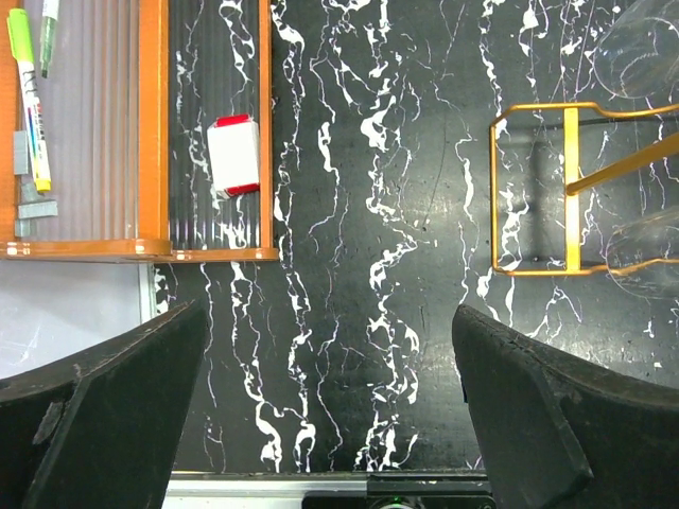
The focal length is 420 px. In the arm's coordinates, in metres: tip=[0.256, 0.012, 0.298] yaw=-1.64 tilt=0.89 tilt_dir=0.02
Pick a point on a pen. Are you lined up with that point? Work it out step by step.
Pen: pixel (17, 21)
Going straight down, the gripper lands at: (361, 280)
Gap right in the image: about -0.253 m
Gap up in the image: about 0.197 m
Image right, in the arm's axes = (cos(yaw), sin(yaw)) = (cos(-1.64), sin(-1.64)) = (-0.069, -0.998)
Image up, in the arm's axes = (-sin(yaw), cos(yaw)) = (0.998, -0.069)
Move = gap right * image right + gap up * image up = -0.253 * (-0.069, -0.998) + 0.197 * (0.998, -0.069) = (0.214, 0.239) m
Target = tip + move = (0.256, 0.012) + (0.214, 0.239) = (0.470, 0.251) m
Length of the move = sqrt(0.214^2 + 0.239^2) = 0.321 m
Lined up (within 0.02 m)? 0.321 >= 0.02, so no
